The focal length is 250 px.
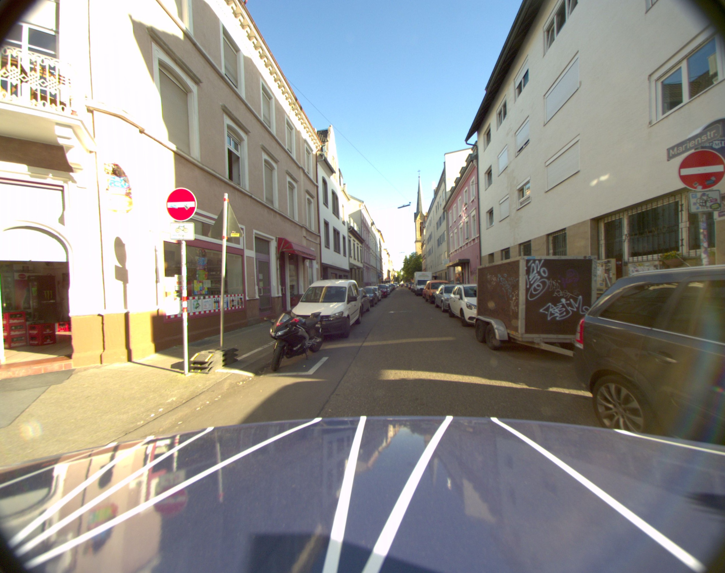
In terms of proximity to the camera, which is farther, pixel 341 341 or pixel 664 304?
pixel 341 341

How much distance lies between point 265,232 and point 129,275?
607 centimetres

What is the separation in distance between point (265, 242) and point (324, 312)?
18.2 ft

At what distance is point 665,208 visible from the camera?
620 centimetres

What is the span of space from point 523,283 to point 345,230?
2362 centimetres

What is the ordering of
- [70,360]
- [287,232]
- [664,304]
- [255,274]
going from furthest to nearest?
[287,232], [255,274], [70,360], [664,304]

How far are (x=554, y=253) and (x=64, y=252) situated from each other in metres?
14.9

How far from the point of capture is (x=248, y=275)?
9738mm

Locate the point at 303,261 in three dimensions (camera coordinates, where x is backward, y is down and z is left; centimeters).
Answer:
(-1519, -166, 359)

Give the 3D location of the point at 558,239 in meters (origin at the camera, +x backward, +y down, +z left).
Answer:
(-10.65, -2.10, -8.15)

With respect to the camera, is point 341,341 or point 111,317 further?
point 341,341

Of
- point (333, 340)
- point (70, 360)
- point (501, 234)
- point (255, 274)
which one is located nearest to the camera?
point (70, 360)

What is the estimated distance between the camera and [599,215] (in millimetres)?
7811

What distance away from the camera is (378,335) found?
9.04 metres

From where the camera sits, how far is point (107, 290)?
202 inches

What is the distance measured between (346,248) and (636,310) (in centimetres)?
2568

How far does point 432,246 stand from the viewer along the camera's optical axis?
163 feet

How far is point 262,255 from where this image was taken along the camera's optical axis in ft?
36.4

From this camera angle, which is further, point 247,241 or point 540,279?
point 247,241

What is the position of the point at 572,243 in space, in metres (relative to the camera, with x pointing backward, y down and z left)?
(-9.08, -1.62, -7.44)

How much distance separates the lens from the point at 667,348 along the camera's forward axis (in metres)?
2.02

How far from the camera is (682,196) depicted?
3.71 meters

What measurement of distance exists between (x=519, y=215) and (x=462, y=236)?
1326cm
